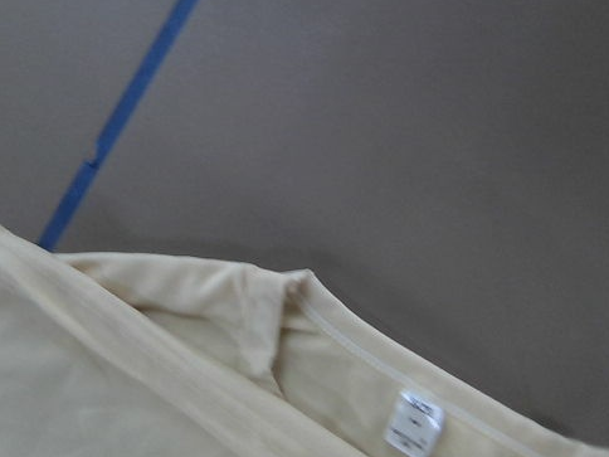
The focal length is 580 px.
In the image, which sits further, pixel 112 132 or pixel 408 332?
pixel 112 132

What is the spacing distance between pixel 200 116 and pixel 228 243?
0.067 meters

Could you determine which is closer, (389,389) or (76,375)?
(389,389)

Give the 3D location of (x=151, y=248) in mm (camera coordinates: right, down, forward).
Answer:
(-79, 10, 300)

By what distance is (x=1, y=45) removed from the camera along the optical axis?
31.6 centimetres

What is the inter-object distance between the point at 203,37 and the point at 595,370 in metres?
0.245

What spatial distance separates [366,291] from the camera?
0.918 feet

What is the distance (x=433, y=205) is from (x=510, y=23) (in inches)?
3.62

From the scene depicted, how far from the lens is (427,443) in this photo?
271 millimetres

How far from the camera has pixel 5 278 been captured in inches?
11.80

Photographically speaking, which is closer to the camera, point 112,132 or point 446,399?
point 446,399

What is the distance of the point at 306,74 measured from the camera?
0.285 meters

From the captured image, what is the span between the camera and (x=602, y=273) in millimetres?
260

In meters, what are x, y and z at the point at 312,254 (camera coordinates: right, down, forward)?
(0.004, 0.013, 0.284)

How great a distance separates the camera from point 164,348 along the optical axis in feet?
0.914

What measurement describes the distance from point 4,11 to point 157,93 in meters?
0.104

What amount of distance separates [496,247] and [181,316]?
0.155 m

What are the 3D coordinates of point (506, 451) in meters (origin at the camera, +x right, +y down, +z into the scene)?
(0.091, 0.100, 0.266)

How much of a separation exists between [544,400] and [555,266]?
2.39 inches

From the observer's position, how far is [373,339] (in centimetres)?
27.4

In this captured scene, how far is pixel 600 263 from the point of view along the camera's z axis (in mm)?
261
